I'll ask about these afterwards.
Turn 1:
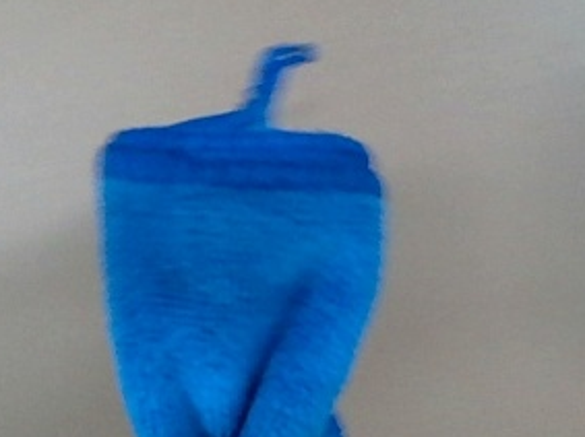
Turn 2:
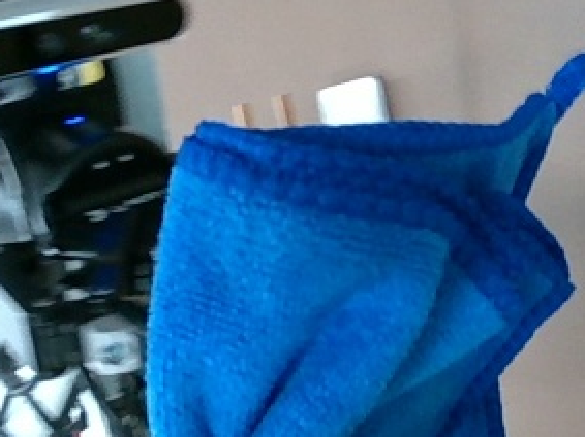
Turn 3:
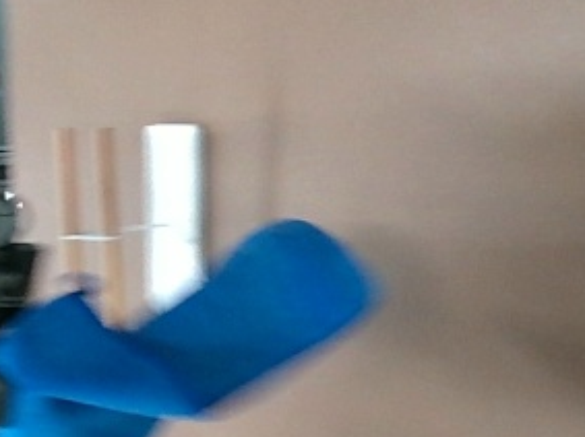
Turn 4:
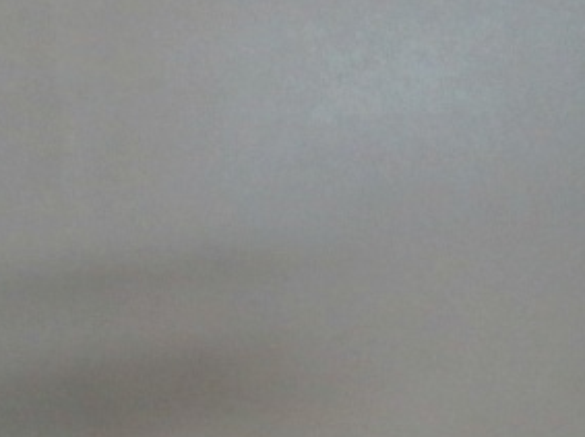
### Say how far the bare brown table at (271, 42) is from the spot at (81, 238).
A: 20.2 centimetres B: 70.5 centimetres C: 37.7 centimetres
A: 20.2 centimetres

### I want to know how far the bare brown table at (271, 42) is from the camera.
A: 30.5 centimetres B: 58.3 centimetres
B: 58.3 centimetres

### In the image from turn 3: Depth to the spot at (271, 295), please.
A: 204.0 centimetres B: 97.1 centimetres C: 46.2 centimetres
C: 46.2 centimetres

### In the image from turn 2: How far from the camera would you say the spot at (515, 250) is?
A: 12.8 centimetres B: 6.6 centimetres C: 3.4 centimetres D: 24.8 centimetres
A: 12.8 centimetres

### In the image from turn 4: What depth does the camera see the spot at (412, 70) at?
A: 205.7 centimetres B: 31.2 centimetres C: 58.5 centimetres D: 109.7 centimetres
C: 58.5 centimetres

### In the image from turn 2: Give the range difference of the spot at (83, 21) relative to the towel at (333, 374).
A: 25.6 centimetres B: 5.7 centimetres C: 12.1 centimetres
A: 25.6 centimetres

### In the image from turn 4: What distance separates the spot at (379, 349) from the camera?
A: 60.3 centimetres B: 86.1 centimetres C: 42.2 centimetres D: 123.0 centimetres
A: 60.3 centimetres

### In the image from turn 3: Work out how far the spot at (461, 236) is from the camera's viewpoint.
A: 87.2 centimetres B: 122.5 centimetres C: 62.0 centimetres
C: 62.0 centimetres

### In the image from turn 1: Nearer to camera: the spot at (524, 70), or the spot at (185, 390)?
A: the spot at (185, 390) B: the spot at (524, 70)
A: the spot at (185, 390)

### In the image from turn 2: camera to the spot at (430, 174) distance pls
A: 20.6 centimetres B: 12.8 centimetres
B: 12.8 centimetres

